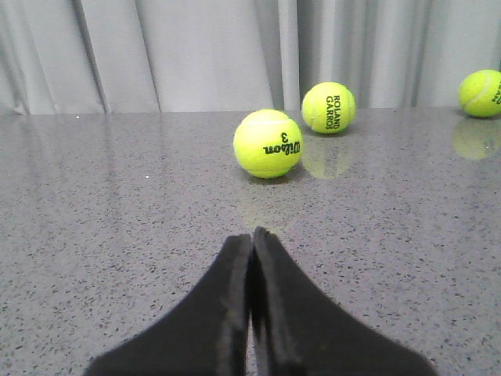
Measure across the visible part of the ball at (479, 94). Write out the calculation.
Real size ≈ 6.2 cm
Endpoints: (479, 70), (479, 116)
Size in the image = 116 − 70 = 46 px
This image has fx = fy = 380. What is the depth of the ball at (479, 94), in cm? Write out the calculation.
Depth = focal length × real size ÷ size in the image = 380 × 6.2 ÷ 46 = 51.2 cm
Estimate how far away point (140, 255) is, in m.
0.28
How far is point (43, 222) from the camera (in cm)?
32.9
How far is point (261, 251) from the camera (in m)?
0.10
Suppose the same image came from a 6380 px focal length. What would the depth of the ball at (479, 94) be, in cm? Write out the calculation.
Depth = focal length × real size ÷ size in the image = 6380 × 6.2 ÷ 46 = 859.9 cm
